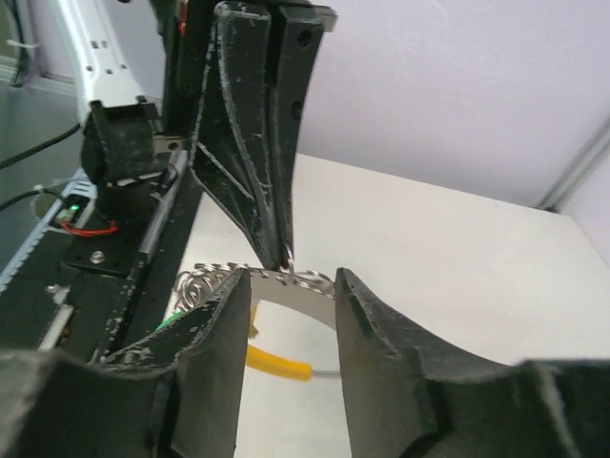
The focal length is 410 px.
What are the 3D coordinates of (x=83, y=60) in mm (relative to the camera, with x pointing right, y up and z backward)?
(-221, 168, -401)

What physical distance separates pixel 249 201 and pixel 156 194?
36.7cm

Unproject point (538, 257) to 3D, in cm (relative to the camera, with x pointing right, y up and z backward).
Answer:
(38.8, -4.7, -68.6)

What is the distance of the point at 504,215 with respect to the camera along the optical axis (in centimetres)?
75.7

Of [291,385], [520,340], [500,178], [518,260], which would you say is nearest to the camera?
[291,385]

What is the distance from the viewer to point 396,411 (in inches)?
2.42

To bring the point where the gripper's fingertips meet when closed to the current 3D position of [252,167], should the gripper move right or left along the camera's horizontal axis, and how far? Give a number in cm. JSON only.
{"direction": "left", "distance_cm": 2.1}

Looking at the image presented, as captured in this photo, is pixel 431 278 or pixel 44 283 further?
pixel 431 278

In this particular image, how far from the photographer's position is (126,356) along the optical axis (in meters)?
0.073

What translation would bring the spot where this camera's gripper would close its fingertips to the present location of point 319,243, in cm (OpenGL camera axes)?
(2.5, -0.3, -42.4)

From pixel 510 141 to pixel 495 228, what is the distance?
0.633ft

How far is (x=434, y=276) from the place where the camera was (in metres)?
0.586

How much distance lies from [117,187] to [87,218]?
7.3 cm

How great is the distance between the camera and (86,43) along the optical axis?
0.403 meters

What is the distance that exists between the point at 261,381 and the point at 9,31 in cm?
69.0

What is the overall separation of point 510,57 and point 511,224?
0.285m

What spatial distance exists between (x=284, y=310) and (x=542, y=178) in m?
0.664

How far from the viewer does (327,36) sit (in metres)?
0.664

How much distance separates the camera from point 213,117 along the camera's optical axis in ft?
0.686

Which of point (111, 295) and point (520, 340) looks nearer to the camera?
point (111, 295)

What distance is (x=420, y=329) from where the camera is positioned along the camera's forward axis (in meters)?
0.092

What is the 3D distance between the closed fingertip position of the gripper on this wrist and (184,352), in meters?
0.077

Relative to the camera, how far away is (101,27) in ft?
1.352

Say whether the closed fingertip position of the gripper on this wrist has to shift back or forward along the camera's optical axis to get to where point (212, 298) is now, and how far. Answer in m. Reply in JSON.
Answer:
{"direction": "back", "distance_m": 0.038}

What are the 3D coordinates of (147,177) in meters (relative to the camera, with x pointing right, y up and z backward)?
(-0.181, 0.058, -0.465)

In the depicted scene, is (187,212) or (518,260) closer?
(187,212)

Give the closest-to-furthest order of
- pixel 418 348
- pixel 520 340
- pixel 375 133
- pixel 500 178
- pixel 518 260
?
pixel 418 348
pixel 520 340
pixel 518 260
pixel 375 133
pixel 500 178
